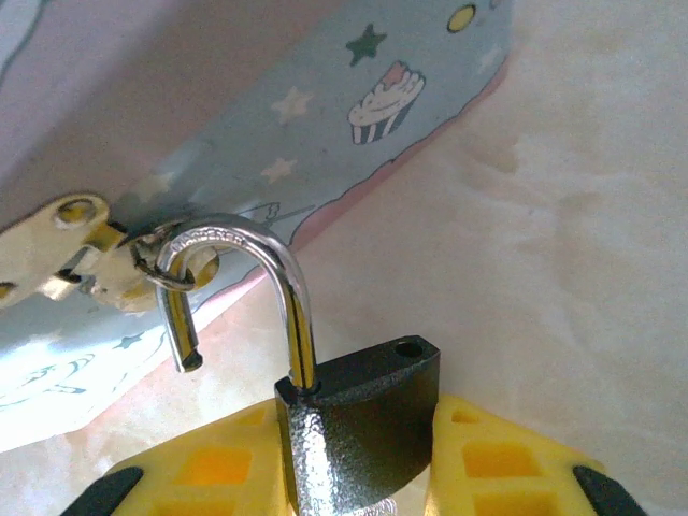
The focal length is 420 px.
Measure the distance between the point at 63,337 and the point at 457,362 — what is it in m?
0.080

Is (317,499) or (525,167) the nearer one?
(317,499)

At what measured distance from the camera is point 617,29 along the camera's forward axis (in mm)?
94

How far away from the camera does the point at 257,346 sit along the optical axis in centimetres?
11.3

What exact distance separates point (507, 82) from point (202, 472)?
4.14 inches

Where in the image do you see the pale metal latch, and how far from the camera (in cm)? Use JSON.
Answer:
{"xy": [75, 242], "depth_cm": 5.3}

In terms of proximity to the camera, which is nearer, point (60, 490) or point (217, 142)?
point (217, 142)

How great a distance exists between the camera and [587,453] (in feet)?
0.287

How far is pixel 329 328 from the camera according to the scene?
0.107m

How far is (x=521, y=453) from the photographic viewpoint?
68 mm

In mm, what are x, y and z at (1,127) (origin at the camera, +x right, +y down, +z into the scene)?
(-35, -14, 42)

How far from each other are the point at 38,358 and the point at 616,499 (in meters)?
0.094

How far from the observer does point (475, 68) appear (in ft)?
0.278

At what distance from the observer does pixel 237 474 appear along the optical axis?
0.072 meters

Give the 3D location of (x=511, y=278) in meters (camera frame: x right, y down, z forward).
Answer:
(0.038, 0.004, 0.095)

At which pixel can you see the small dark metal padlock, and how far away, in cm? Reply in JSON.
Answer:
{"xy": [360, 419], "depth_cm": 7.2}

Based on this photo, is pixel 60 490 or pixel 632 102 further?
pixel 60 490

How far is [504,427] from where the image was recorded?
7.6 centimetres

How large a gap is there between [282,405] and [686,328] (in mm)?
81
